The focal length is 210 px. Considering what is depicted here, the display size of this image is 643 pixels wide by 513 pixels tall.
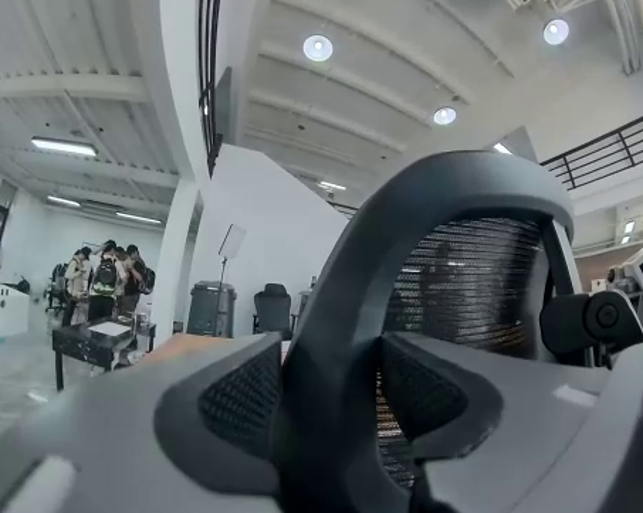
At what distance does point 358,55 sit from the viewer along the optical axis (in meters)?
3.611

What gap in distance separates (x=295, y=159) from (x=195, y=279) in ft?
20.084

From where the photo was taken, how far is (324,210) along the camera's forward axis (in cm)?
414.4

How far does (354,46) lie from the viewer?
3.363 m

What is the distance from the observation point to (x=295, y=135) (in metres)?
6.367

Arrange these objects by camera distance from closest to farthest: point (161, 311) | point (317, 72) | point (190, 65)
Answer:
1. point (190, 65)
2. point (161, 311)
3. point (317, 72)

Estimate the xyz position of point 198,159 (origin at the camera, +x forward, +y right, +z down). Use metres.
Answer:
(2.295, -1.548, -1.169)

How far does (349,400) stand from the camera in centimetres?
11.3

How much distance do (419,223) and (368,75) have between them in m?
6.081

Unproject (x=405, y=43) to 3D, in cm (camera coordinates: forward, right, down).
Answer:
(303.5, 174.2, -448.5)

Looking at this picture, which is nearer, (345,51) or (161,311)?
(161,311)

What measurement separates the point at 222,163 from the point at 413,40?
473.6 cm

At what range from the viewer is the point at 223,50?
2295 millimetres

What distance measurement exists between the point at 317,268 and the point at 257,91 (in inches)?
198.15

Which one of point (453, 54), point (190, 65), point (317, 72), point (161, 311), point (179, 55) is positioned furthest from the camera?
point (317, 72)

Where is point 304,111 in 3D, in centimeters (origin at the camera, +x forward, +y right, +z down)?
(533.2, -53.3, -417.1)

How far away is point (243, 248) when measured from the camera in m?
3.473

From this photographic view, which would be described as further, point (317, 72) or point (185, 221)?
point (317, 72)

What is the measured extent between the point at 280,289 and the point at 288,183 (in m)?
2.104

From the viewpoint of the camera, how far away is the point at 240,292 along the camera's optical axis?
335.2cm

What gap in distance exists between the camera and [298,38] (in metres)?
3.266

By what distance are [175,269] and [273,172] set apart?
8.125 ft

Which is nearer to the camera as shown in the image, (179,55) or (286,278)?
(179,55)
